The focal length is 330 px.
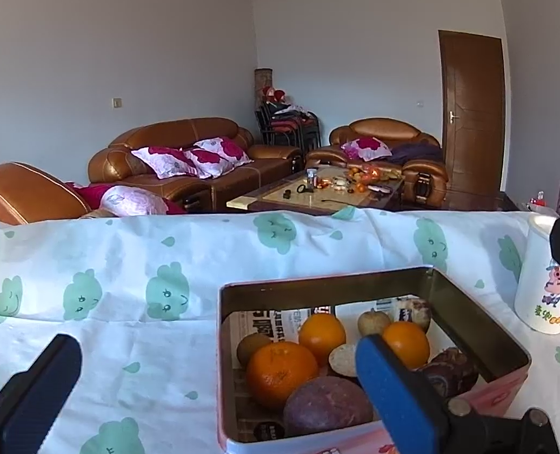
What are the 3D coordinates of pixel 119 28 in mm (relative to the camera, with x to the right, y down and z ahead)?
(-1370, -1871, 2374)

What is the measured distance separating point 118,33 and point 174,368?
3.176m

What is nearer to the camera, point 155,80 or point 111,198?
point 111,198

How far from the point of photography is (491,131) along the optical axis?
11.701 feet

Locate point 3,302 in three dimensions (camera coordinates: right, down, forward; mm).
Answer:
(-301, 83, 263)

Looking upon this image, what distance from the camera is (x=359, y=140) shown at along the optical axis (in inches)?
143.32

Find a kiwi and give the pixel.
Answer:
(253, 348)

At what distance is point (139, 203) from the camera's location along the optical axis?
1.296 metres

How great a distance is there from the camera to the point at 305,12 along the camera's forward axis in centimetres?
397.8

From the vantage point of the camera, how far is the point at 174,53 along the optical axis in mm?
3055

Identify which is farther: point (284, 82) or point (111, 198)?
point (284, 82)

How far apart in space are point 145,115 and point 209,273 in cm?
302.7

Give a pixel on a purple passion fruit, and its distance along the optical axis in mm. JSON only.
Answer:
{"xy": [326, 405], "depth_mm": 142}

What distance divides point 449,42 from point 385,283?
4527 mm

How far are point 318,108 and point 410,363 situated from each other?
4531 mm

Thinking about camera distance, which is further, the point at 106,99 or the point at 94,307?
the point at 106,99

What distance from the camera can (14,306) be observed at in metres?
0.264

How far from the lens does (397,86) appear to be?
3871 millimetres

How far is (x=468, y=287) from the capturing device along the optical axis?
32.8 cm
